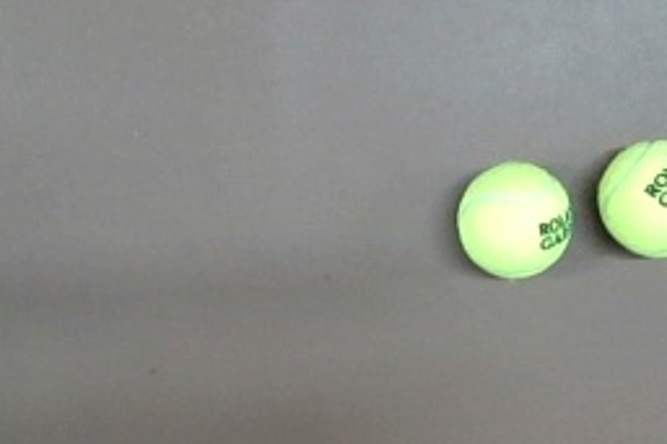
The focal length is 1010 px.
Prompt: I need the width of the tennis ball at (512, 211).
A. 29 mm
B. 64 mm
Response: B

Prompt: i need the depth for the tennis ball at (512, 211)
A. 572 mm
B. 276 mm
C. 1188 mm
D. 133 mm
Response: A

